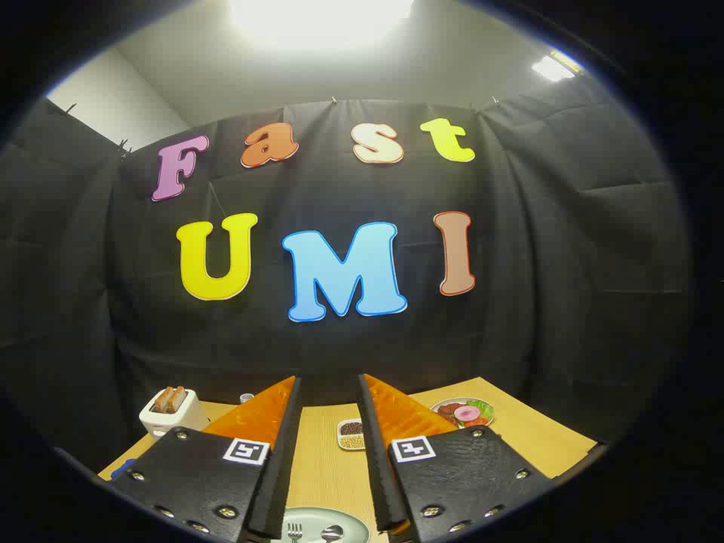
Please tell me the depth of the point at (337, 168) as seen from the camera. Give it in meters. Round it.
Roughly 0.64 meters
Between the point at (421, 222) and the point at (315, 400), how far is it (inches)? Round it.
Roughly 27 inches
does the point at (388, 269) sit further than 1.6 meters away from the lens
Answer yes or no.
No
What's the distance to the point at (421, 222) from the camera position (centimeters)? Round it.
Roughly 69 centimeters
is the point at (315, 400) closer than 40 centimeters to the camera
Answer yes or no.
No
